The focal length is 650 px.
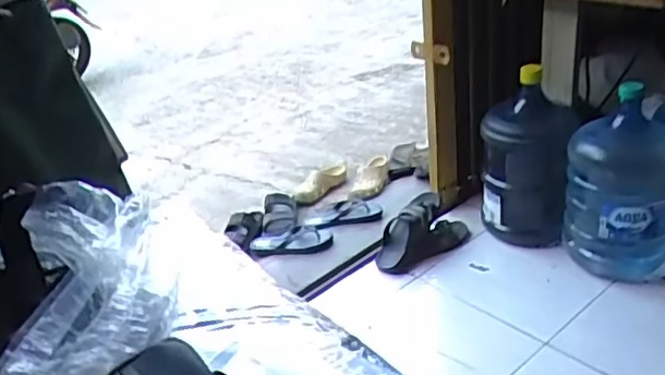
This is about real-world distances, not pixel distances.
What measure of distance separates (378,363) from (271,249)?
135.8cm

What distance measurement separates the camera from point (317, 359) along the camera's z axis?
67.9cm

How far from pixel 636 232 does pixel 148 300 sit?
1286mm

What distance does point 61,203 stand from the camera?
2.457ft

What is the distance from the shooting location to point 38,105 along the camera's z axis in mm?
1058

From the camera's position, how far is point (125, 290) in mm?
623

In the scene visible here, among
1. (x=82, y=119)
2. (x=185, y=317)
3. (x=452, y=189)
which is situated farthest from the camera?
(x=452, y=189)

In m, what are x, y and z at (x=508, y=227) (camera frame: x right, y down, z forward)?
(0.503, 0.114, 1.859)

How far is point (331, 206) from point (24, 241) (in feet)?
5.03

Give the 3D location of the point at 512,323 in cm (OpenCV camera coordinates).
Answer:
(44.3, 33.3, 159.7)

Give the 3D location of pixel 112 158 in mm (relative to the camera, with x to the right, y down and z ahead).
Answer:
(-404, -53, 1197)

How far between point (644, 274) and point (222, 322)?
1.21 metres

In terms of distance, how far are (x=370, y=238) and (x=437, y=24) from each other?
2.371 feet

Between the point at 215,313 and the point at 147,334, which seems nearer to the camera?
the point at 147,334

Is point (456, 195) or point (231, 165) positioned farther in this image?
point (231, 165)

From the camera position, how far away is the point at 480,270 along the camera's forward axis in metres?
1.79

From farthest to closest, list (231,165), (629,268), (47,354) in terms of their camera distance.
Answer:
(231,165) > (629,268) > (47,354)

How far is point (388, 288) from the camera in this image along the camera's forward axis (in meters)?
1.79

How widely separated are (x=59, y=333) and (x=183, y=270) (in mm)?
300

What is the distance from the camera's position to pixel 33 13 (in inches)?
38.21

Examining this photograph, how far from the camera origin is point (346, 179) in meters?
2.47

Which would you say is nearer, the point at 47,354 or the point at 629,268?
the point at 47,354

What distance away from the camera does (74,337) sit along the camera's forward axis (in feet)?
1.83
